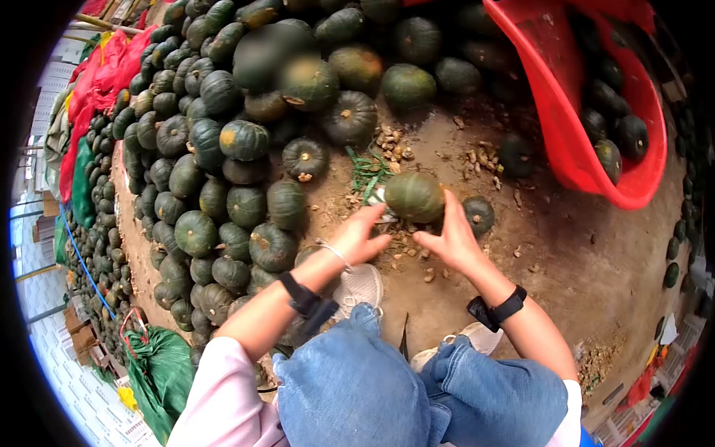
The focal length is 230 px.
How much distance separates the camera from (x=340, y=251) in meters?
0.35

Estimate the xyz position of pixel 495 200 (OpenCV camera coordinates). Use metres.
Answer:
(0.294, -0.048, 0.435)

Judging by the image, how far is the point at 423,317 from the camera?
50.1 centimetres

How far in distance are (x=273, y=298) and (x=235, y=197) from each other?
287mm

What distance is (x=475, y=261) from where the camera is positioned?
0.30m

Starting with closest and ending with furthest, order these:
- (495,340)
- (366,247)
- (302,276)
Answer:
(302,276) → (366,247) → (495,340)

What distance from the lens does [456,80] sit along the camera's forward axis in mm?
340

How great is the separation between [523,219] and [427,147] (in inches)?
10.74

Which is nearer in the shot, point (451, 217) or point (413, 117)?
point (451, 217)

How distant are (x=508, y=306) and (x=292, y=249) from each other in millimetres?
417

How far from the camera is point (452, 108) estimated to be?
0.42 m

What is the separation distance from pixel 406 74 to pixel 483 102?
19.3 centimetres

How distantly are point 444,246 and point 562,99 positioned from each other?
28.7cm

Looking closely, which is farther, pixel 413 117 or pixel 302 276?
pixel 413 117

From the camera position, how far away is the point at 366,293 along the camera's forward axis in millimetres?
476

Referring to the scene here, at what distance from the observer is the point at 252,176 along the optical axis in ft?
1.48

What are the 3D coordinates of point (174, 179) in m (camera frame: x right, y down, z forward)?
(-0.432, -0.098, 0.417)

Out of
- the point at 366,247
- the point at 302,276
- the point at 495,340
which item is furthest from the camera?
the point at 495,340

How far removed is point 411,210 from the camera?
1.285 ft

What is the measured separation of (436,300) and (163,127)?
2.697 ft

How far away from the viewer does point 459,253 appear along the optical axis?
0.31 m

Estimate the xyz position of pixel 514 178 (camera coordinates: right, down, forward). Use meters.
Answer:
(0.335, -0.095, 0.409)
